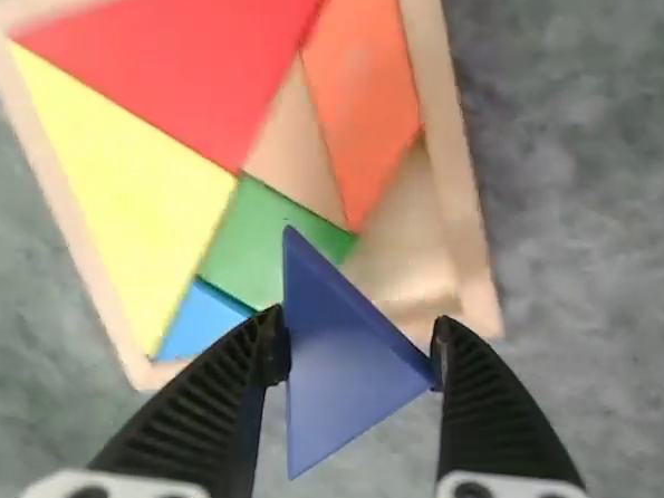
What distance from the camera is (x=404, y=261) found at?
0.148m

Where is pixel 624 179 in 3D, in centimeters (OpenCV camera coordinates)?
(7.7, -1.8, 13.1)

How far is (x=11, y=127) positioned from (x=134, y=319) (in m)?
0.070

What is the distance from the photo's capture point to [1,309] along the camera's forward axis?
0.604ft

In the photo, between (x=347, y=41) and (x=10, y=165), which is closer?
(x=347, y=41)

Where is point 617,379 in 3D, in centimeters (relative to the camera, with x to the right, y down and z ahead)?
(8.6, 3.9, 14.9)

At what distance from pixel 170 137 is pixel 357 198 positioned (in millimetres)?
54

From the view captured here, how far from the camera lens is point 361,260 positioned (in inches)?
5.92

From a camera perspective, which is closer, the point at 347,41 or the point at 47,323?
the point at 347,41

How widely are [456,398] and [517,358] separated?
68 mm

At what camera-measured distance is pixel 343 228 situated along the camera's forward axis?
0.142m

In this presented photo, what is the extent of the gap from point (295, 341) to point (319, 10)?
8.1cm

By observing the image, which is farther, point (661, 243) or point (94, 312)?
point (94, 312)

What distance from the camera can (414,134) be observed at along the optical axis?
0.129 metres

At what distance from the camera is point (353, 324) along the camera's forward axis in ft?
0.386

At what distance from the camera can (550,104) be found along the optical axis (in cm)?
12.8

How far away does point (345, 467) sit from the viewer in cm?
17.9
